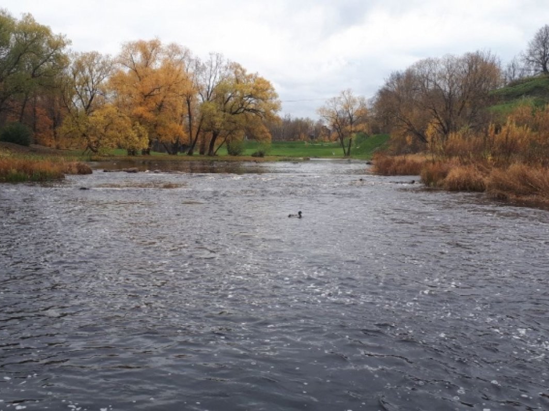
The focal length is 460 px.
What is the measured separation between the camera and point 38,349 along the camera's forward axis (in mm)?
6421

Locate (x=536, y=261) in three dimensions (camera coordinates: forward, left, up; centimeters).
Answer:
(1117, -639, -136)

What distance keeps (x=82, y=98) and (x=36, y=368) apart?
76042 mm

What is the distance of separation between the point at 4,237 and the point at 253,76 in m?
68.0

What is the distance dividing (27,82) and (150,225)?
57381 millimetres

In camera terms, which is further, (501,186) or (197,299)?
(501,186)

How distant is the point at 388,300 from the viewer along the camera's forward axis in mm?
8425

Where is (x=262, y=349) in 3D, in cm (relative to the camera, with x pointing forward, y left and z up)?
(651, 17, -204)

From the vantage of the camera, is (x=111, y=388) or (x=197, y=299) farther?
(x=197, y=299)

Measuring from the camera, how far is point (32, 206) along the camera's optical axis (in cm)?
1958

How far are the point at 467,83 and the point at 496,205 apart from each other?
44465 mm

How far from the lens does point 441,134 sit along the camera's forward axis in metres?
62.3

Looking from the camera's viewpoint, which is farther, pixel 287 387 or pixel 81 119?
pixel 81 119

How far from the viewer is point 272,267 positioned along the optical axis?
10666 mm

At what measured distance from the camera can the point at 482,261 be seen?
11.3 metres

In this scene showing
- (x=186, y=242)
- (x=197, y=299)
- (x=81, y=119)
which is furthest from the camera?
(x=81, y=119)

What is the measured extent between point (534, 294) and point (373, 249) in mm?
4410

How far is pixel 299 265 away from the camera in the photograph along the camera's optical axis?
10883 mm

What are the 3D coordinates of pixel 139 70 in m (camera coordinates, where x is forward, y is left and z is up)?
(66.09, 19.19, 19.20)

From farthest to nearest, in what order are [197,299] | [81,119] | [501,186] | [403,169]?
[81,119] > [403,169] > [501,186] > [197,299]

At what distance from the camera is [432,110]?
199 ft

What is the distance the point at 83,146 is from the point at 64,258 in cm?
5699

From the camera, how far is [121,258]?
1140cm
